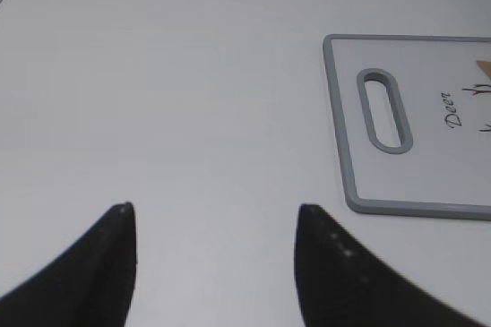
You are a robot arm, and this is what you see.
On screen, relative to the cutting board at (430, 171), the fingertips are lower.
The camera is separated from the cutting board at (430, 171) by 38.1 cm.
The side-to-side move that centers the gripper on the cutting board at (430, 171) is 18.9 cm right.
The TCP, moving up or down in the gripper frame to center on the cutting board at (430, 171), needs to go 10.3 cm down.
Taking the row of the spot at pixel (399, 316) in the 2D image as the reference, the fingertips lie above it.
